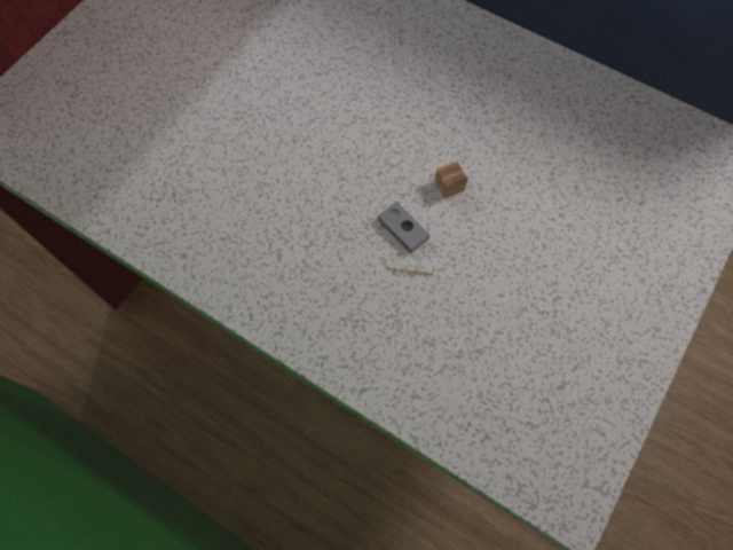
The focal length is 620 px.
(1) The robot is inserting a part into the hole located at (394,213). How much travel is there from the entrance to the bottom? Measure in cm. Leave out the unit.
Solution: 0.3
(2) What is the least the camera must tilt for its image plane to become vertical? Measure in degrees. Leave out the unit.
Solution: 67
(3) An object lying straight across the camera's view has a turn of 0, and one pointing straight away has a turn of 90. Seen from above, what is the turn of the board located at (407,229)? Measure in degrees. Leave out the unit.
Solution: 49
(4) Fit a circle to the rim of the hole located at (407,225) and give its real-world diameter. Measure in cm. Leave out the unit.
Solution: 1.7
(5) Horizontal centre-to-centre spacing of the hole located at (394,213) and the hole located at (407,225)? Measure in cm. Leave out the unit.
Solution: 2.5
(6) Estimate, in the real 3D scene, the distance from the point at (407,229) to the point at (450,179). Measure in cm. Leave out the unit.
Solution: 9.0
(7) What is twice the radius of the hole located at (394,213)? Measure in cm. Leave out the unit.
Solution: 1.3
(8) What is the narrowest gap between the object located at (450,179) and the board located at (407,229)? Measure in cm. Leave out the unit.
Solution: 5.8
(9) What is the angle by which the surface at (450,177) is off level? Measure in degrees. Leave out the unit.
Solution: 1
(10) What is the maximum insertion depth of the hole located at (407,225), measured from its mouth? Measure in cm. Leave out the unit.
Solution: 1.2
